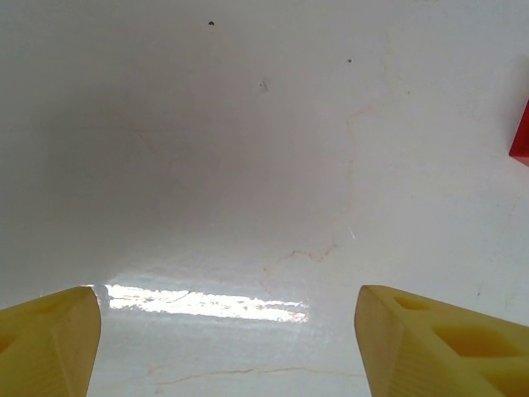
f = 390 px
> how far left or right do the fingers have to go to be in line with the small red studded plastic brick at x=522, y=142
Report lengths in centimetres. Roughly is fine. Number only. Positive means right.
14
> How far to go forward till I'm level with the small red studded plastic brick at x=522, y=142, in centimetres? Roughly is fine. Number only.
11
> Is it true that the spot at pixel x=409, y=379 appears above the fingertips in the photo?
no
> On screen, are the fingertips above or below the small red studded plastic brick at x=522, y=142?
below
